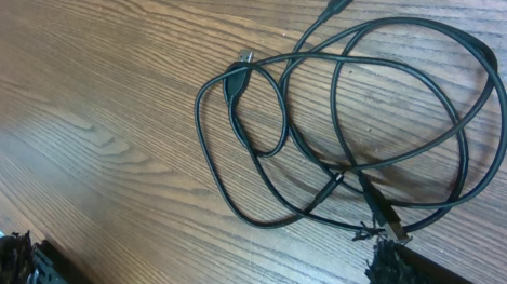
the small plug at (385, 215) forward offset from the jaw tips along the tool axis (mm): 114
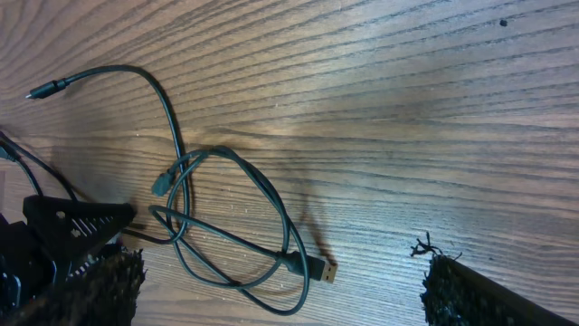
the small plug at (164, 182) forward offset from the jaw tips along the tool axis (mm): 145
